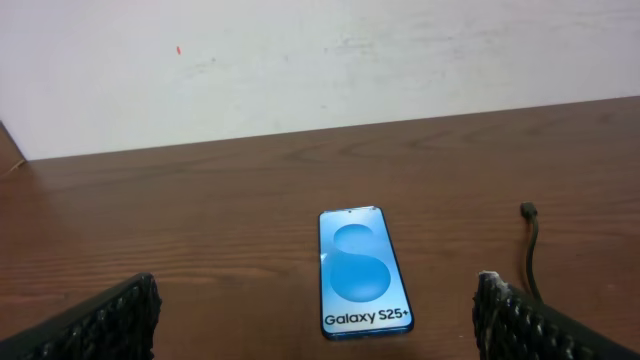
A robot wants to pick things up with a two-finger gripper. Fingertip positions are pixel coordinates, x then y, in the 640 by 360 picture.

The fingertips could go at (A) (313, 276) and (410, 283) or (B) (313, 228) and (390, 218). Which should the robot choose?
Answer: A

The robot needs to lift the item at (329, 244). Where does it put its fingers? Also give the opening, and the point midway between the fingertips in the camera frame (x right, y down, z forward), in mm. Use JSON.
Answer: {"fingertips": [[312, 267], [404, 259]], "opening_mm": 90, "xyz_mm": [35, 82, 320]}

